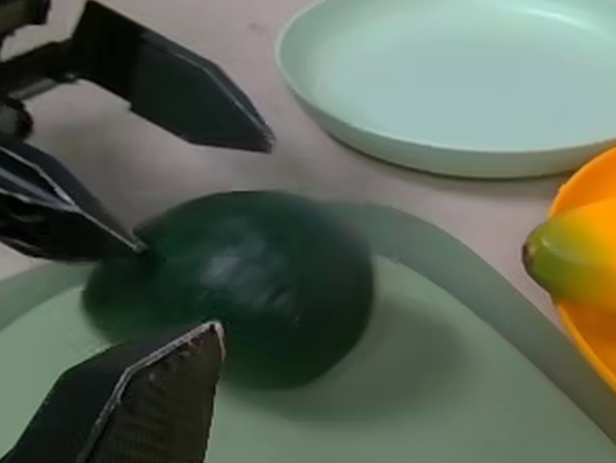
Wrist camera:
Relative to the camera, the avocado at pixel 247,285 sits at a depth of 8 in.
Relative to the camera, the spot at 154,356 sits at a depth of 3 in.
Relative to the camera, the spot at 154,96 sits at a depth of 11 in.
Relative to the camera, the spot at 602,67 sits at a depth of 15 in.
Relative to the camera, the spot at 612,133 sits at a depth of 13 in.
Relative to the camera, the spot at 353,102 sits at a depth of 15 in.
